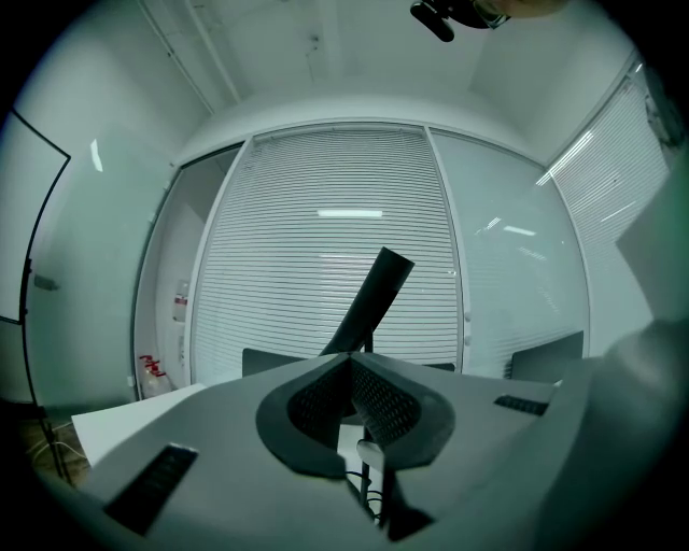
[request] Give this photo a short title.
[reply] Gripper view of a glass-walled office
[request] Checking: how far is the spot at pixel column 387, row 315 from my camera right now?
[reply] ~58.5 centimeters.
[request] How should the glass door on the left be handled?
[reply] Move it slowly and gently so the glass doesn't hit anything.
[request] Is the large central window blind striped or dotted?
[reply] Striped
